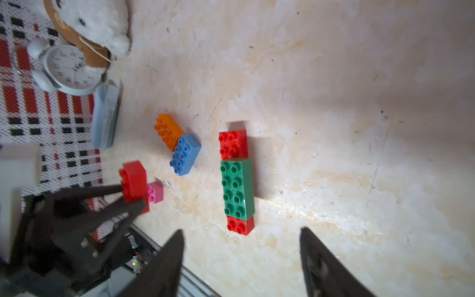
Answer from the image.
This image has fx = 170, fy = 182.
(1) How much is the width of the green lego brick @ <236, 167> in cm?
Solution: approx. 3.6 cm
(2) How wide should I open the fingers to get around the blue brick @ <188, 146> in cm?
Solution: approx. 3.8 cm
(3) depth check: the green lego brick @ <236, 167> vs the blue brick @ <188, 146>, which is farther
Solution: the blue brick
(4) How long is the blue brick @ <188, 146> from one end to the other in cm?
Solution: approx. 7.0 cm
